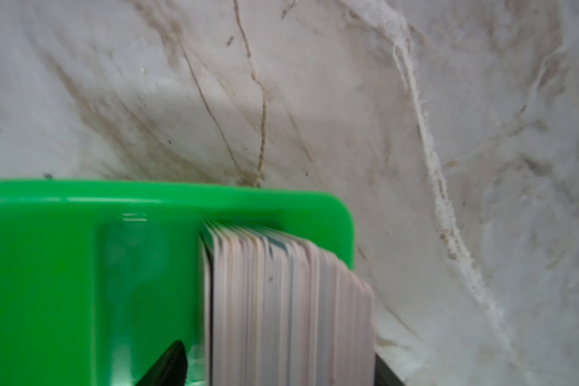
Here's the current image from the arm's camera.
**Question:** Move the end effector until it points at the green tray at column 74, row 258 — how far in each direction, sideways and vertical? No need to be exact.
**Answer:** 7 cm to the left and 3 cm up, then it's aligned.

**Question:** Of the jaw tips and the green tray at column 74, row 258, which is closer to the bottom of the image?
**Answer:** The jaw tips are nearer the bottom of the image than the green tray at column 74, row 258.

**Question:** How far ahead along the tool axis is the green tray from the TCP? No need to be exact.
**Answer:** About 1 cm, forward only.

